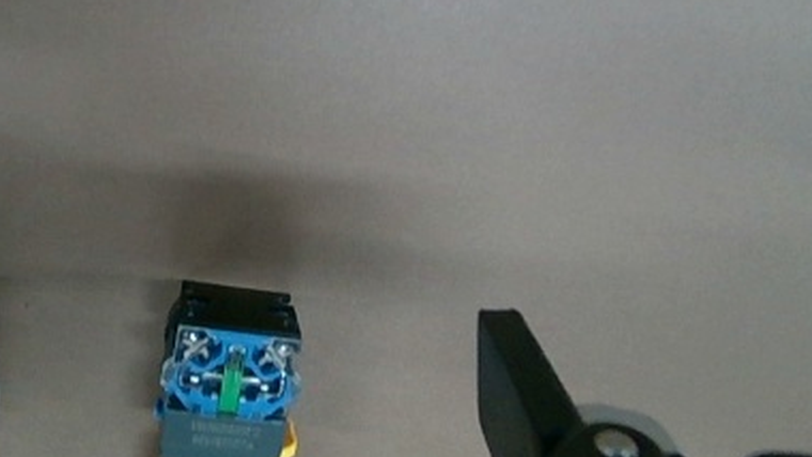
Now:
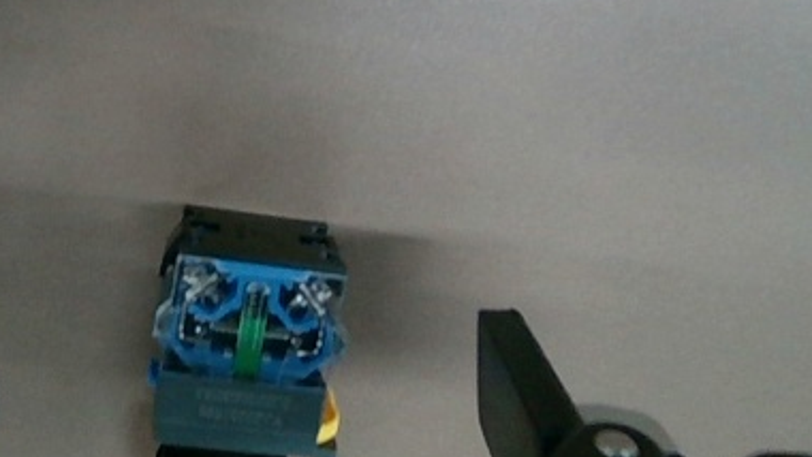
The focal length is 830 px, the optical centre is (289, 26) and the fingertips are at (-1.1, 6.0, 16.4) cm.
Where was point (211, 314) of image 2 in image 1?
[203, 367]
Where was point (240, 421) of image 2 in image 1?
[222, 446]
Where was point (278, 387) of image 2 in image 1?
[251, 421]
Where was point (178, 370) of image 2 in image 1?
[178, 408]
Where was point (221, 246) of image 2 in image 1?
[210, 317]
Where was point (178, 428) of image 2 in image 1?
[176, 451]
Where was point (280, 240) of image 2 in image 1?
[254, 311]
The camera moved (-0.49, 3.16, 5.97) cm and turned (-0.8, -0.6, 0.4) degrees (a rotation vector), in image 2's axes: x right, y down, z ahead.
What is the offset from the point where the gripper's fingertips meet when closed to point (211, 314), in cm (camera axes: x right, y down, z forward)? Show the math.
In image 1: (203, 367)
Lens distortion: small
Corrected for the turn = (203, 367) rotated by (0.8, 0.6, -0.4) degrees = (215, 354)
Shift in y = 354 - 314 = 40 px
Pixels from centre = 354 - 26 = 328 px
Depth = (focal length * move down - pixels from centre * move ahead) / shift = (830 * 3.16 - 328 * 5.97) / 40 = (2622.8 - 1958.16) / 40 = 664.64 / 40 = 16.6 cm
Right of the camera = (x - centre x) * depth / focal length = (211 - 289) * 16.6 / 830 = -1.6 cm
Down from the camera = (y - centre y) * depth / focal length = (314 - 26) * 16.6 / 830 = 5.8 cm
From the fingertips = (right, down, depth) - fingertips = (-1.6, 5.8, 16.6) - (-1.1, 6.0, 16.4) = (-0.5, -0.2, 0.2) cm
Would closing now pinch that exact spot? yes
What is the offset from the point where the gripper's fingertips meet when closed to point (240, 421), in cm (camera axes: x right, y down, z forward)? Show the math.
In image 1: (222, 446)
Lens distortion: small, but the shift is too small to rely on once the turn is undone
Depth by eye ≈ 16.0 cm
Right of the camera = (x - centre x) * depth / focal length = (240 - 289) * 16.0 / 830 = -0.9 cm
Down from the camera = (y - centre y) * depth / focal length = (421 - 26) * 16.0 / 830 = 7.6 cm
From the fingertips = (right, down, depth) - fingertips = (-0.9, 7.6, 16.0) - (-1.1, 6.0, 16.4) = (0.2, 1.6, -0.4) cm
Would closing now pinch that exact spot? maybe
